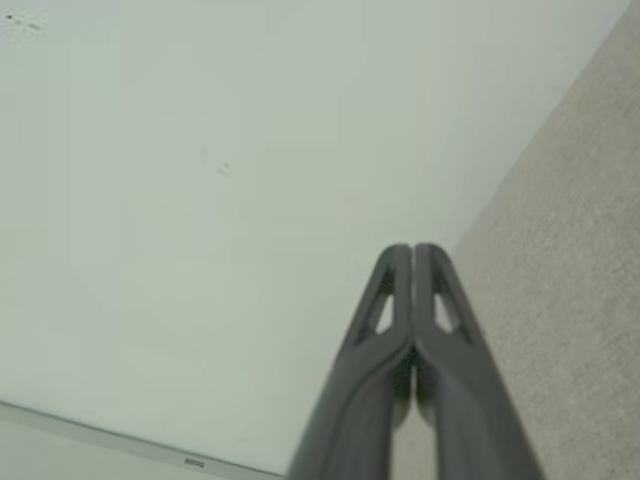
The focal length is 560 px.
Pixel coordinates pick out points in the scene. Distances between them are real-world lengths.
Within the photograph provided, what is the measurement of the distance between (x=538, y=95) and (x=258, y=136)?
1.090 feet

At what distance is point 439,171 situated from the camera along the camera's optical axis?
2.180ft

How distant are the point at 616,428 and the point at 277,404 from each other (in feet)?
2.823

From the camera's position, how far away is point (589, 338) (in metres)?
0.253

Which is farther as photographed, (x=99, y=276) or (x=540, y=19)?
(x=99, y=276)

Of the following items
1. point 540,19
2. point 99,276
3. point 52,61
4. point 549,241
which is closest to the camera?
point 549,241

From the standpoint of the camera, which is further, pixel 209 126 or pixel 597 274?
pixel 209 126

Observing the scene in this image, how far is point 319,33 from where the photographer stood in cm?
59.5

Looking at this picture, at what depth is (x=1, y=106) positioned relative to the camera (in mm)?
733

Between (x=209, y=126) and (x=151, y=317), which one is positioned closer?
(x=209, y=126)

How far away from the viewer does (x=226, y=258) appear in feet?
2.684

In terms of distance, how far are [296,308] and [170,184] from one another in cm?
25.6

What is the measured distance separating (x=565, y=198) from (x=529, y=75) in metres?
0.297

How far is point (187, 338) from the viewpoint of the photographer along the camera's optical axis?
94.7cm

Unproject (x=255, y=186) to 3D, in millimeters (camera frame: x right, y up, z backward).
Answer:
(-80, 69, -733)

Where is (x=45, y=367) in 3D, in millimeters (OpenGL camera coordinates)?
(-467, -219, -1036)

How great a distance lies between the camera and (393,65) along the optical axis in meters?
0.598

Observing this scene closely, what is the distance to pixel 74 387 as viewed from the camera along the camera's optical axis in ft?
3.551

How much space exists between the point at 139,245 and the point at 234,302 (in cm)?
15.7

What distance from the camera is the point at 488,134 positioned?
62.1 cm

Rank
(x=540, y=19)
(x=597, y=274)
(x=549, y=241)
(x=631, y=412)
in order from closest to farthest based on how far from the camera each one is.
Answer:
(x=631, y=412) → (x=597, y=274) → (x=549, y=241) → (x=540, y=19)

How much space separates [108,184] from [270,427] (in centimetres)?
55.0

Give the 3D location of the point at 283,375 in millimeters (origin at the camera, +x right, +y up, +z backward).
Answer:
(-60, -229, -965)
